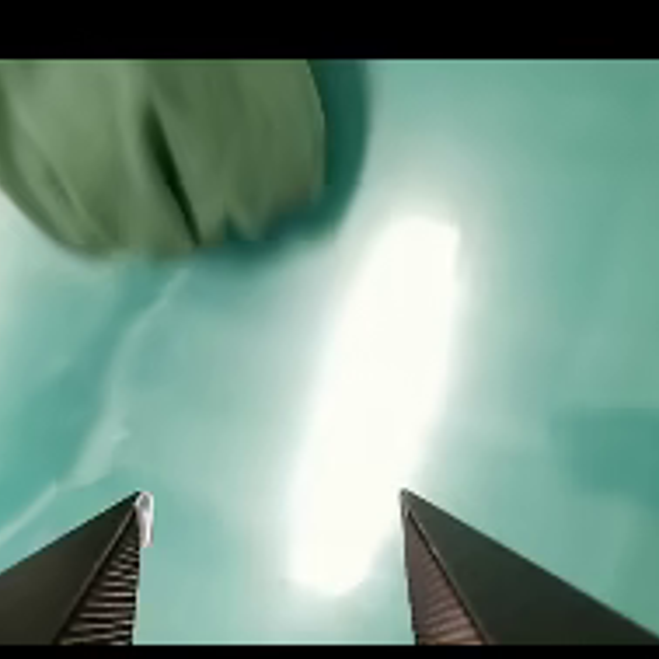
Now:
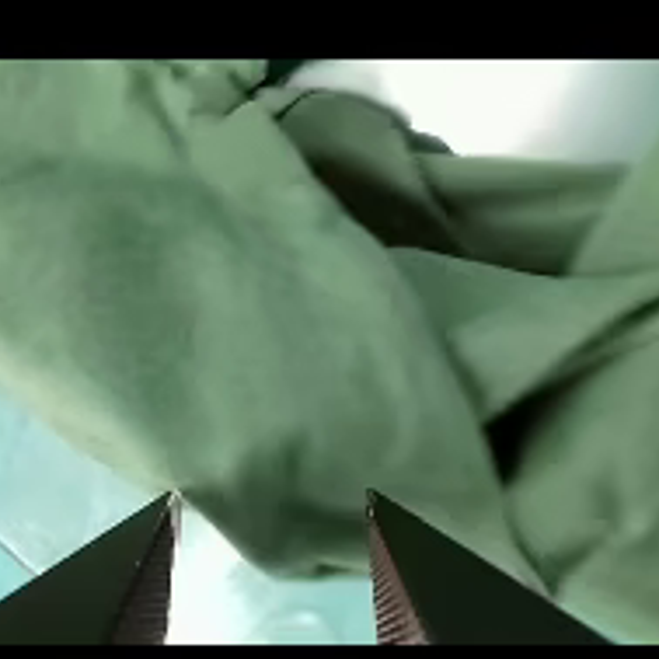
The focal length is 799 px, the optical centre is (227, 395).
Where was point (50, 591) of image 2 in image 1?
on the gripper
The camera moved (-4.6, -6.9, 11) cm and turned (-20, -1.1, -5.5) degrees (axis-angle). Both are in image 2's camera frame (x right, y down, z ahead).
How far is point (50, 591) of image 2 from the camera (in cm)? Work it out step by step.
In image 1: it moves with the camera, so can't triangulate
Estimated depth ≈ 11.9 cm
